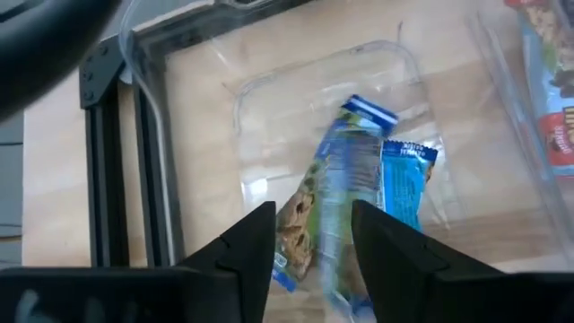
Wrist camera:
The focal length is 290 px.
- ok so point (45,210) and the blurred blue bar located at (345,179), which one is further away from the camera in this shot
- Farther: point (45,210)
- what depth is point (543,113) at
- The camera is 17.4 centimeters from point (543,113).
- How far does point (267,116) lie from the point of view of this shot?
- 23.2 centimeters or so.
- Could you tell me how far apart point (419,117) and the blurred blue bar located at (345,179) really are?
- They're about 7.0 centimeters apart.
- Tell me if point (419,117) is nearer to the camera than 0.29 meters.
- Yes.
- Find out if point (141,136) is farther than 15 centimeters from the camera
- Yes.
